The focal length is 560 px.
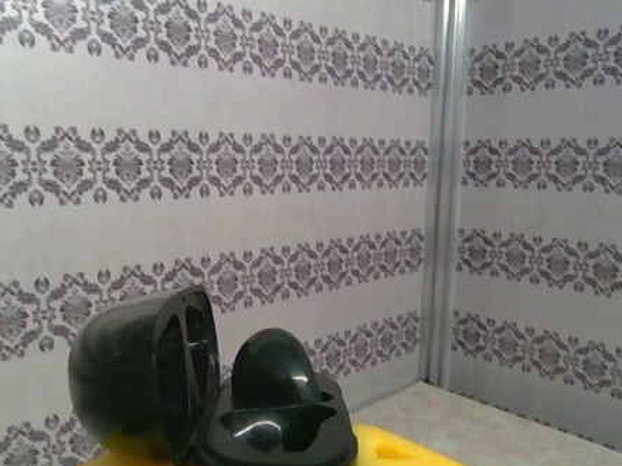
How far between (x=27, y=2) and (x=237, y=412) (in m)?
0.497

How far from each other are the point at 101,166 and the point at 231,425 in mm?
491

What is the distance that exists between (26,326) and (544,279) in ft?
2.183

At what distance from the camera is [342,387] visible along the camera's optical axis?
0.795 m

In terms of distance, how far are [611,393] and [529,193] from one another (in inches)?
11.27

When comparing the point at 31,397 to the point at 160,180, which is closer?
the point at 31,397

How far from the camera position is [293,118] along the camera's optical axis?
0.681 metres

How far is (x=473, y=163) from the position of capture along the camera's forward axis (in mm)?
862

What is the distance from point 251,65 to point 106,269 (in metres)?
0.278

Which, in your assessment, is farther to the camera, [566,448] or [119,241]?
[566,448]

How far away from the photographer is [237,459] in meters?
0.062

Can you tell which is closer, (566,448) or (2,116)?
(2,116)

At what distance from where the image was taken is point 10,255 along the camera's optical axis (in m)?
0.465

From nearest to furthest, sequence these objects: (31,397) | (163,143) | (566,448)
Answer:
(31,397), (163,143), (566,448)

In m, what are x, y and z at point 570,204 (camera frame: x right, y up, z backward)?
(0.345, 0.037, -0.768)

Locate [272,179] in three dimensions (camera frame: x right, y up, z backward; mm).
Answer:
(-47, 64, -668)

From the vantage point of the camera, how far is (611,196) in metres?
0.732

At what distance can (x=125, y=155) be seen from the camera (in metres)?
0.532

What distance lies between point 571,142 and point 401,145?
8.78 inches

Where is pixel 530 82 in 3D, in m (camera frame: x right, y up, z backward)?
(0.300, 0.206, -0.792)

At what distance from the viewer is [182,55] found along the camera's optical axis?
0.566 m

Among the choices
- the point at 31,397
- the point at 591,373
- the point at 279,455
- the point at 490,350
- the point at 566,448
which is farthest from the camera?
the point at 490,350

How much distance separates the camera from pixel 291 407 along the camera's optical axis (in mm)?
76
